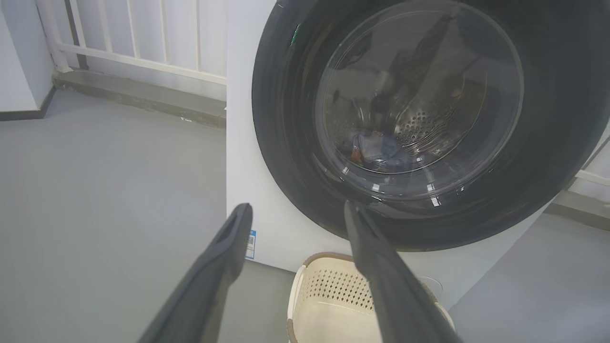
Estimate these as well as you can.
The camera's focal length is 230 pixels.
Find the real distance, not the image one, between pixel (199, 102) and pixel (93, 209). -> 28.9 in.
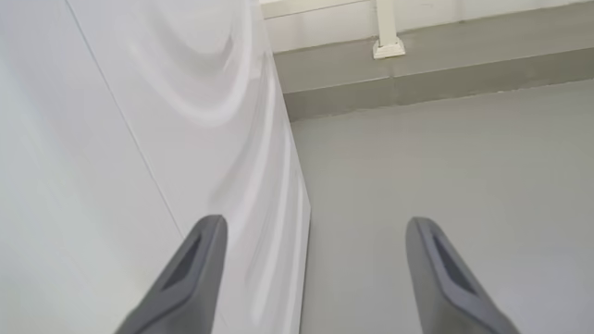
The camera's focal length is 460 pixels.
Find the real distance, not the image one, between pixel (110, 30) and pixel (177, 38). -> 3.1 in.
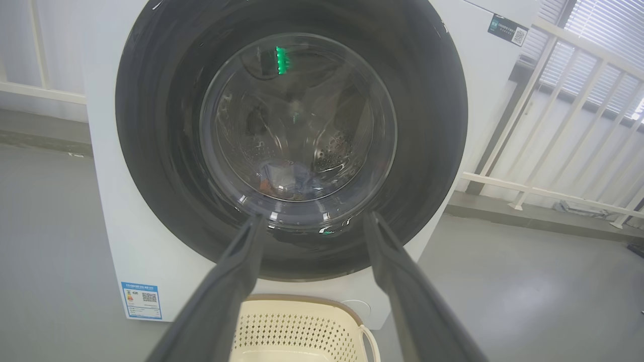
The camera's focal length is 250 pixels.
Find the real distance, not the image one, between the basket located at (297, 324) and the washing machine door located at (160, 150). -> 17.1 in.
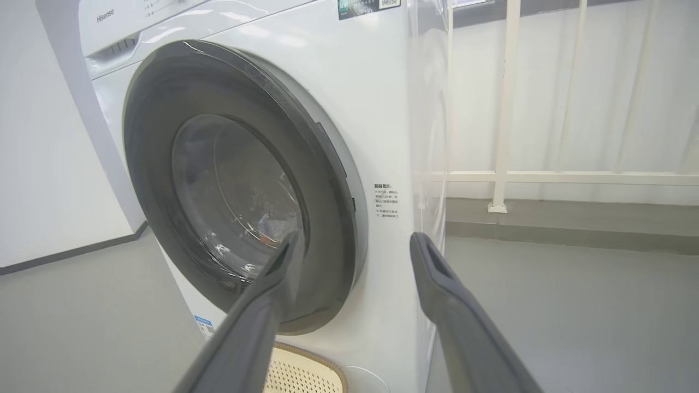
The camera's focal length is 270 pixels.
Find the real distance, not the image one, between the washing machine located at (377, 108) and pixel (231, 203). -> 15.5 in.
